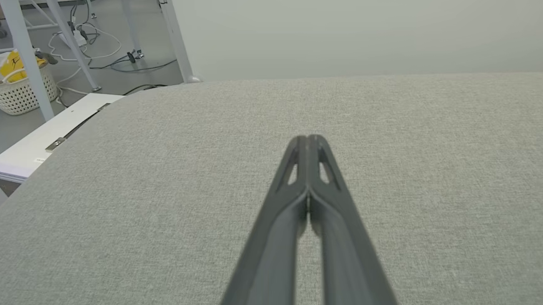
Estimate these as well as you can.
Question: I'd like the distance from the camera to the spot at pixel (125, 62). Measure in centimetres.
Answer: approximately 158cm

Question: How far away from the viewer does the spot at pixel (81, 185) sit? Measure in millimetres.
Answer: approximately 333mm

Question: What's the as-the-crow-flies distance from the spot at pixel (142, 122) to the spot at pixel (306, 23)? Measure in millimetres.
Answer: approximately 395mm

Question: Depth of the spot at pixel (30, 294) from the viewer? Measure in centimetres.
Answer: approximately 25cm

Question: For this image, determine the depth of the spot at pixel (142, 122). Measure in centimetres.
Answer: approximately 41cm

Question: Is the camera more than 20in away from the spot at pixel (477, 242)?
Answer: nope

